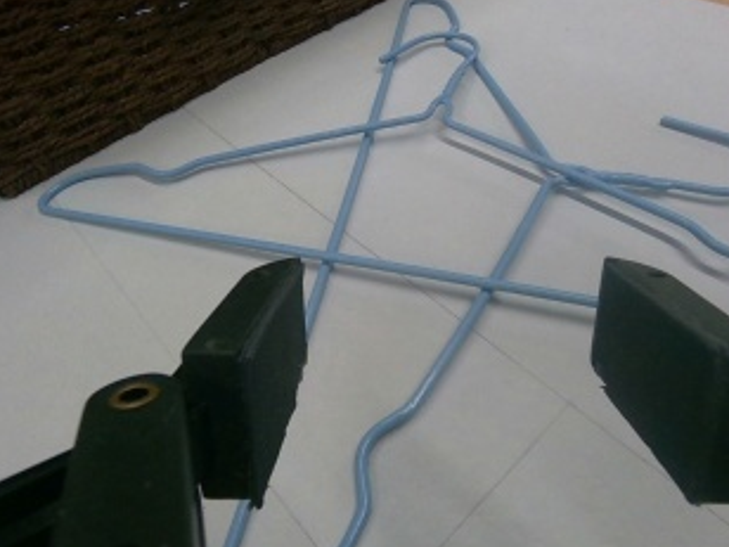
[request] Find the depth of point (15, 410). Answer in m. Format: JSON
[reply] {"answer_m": 0.212}
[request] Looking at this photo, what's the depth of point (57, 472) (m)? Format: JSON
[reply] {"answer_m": 0.065}
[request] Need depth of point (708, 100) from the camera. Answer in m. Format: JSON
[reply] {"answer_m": 0.262}
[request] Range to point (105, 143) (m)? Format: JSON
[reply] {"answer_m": 0.313}
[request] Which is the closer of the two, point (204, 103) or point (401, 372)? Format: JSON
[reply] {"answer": "point (401, 372)"}
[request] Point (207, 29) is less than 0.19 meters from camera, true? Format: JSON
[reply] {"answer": false}
